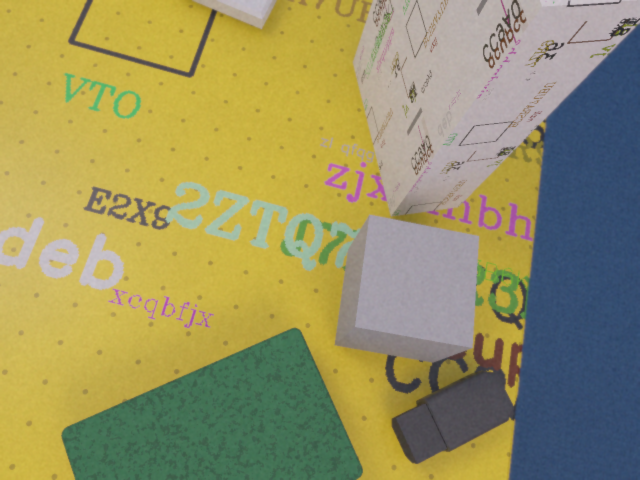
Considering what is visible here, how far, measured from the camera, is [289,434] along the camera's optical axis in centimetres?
23.5

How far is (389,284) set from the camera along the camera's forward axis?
238 mm

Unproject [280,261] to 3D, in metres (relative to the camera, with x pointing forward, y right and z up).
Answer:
(0.286, -0.020, -0.011)

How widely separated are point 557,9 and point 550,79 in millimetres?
40

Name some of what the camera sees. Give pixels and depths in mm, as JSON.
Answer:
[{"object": "cube", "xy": [408, 290], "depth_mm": 238}, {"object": "plug", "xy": [453, 416], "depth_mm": 257}]

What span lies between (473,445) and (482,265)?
0.292ft

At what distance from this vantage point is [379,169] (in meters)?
0.309

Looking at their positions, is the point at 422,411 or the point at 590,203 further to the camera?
the point at 590,203

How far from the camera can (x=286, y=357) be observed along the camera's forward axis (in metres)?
0.245

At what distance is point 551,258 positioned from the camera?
1.217m

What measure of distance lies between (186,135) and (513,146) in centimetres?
16.2

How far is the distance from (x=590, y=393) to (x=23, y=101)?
3.754ft

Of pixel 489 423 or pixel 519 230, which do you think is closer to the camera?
pixel 489 423

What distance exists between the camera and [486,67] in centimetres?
18.7

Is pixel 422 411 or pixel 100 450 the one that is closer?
pixel 100 450

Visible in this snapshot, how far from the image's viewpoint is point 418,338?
0.233 m

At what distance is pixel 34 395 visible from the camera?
25.0cm

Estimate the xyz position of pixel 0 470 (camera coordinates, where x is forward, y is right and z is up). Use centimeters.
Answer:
(24.0, -13.2, -9.5)
